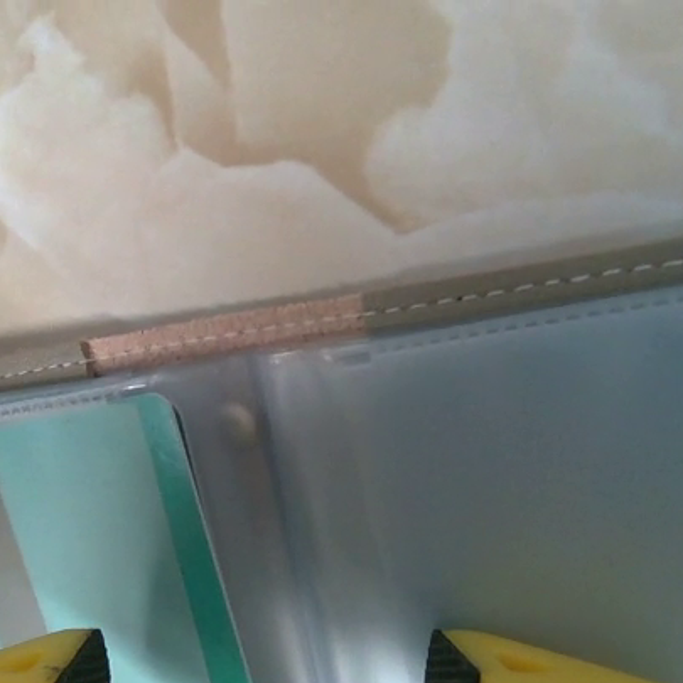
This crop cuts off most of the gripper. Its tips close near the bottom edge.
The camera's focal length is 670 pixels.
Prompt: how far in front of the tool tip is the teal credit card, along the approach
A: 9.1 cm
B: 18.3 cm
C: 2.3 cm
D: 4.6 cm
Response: C

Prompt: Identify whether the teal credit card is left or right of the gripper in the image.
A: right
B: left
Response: B

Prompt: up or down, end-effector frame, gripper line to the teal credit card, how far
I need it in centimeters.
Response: up by 0.9 cm

